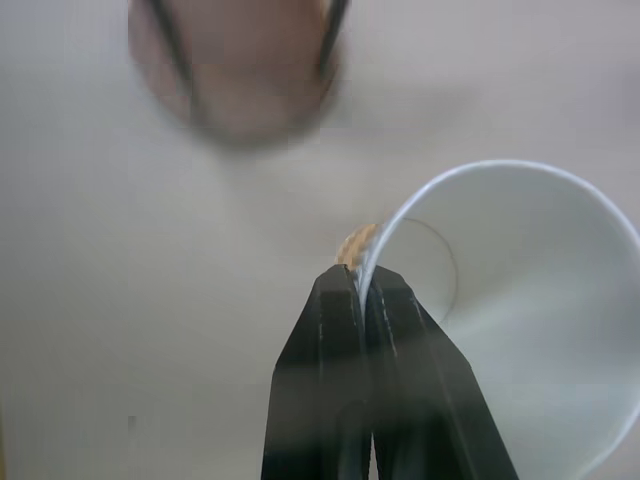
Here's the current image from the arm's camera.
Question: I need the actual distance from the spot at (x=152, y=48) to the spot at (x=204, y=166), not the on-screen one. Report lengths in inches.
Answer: My estimate is 2.6 in.

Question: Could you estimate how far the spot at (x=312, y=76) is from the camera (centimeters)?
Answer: About 21.3 cm from the camera.

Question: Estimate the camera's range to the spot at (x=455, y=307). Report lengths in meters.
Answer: Maybe 0.148 m.

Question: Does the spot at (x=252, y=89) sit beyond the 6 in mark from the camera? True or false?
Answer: true

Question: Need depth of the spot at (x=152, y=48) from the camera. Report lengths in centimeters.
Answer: About 19.8 cm.

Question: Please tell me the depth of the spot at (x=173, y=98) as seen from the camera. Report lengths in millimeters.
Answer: Somewhere near 198 mm.

